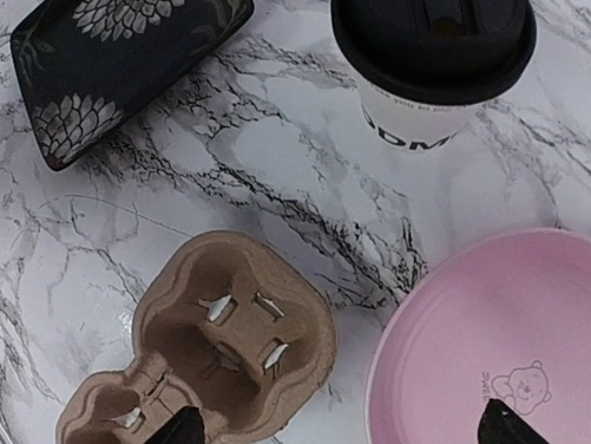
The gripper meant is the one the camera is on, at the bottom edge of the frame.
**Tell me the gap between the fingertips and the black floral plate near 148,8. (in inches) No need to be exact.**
About 13 inches.

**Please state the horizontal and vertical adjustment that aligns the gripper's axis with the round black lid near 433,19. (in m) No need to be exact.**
To center the round black lid near 433,19 on the tool axis, the gripper moves 0.04 meters right and 0.10 meters up.

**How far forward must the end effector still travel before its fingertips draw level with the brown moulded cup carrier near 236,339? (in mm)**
Around 125 millimeters forward.

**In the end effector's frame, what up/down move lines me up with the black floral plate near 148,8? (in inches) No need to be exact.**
The up/down move of the end effector in its own frame that lines it up with the black floral plate near 148,8 is 5 inches up.

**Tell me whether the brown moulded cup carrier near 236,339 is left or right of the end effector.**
For the brown moulded cup carrier near 236,339, it's left.

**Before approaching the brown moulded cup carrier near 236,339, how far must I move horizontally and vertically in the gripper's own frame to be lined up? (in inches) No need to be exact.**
To center the brown moulded cup carrier near 236,339 on the tool axis, the gripper moves 3 inches left and 3 inches down.

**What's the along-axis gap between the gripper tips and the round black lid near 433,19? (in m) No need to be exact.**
Roughly 0.10 meters.

